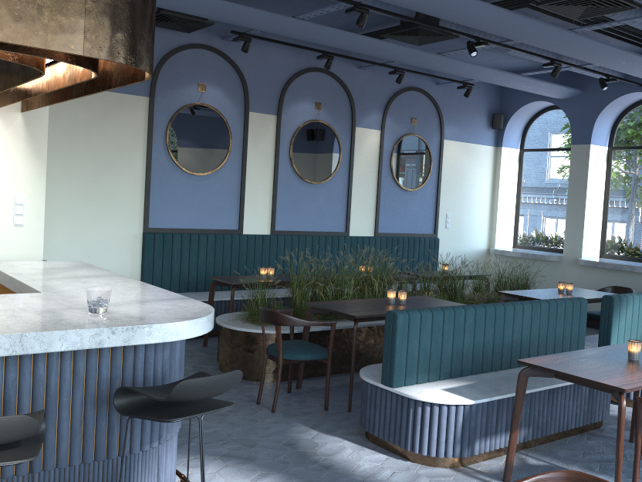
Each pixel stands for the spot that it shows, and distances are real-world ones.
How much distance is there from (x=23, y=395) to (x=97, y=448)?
1.37ft

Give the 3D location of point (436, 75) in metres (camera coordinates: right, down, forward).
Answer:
(1.76, -2.53, 10.40)

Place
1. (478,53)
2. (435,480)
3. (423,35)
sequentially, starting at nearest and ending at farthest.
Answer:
(435,480) → (423,35) → (478,53)

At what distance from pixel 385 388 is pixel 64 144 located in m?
4.59

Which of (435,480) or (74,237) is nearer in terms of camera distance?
(435,480)

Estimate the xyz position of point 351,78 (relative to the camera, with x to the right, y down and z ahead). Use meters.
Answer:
(0.42, -2.25, 9.43)

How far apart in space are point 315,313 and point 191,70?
367 centimetres

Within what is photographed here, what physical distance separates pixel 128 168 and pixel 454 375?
179 inches

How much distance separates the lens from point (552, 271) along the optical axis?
10.5 metres

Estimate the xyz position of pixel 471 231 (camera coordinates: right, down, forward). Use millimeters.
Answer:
(2457, -159, 11177)

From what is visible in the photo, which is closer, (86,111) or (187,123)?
(86,111)

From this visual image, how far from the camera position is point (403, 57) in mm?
8136

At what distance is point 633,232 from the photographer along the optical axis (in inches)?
394

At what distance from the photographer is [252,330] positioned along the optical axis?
19.8 ft

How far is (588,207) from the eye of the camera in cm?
1011

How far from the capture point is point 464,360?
4869 millimetres

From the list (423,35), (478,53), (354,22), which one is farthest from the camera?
(478,53)

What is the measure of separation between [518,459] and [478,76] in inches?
228

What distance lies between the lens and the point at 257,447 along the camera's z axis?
4.53 metres

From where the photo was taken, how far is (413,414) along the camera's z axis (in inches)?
172

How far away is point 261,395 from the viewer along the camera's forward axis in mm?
5713

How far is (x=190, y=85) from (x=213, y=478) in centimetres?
522

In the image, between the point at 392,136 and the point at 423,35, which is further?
the point at 392,136
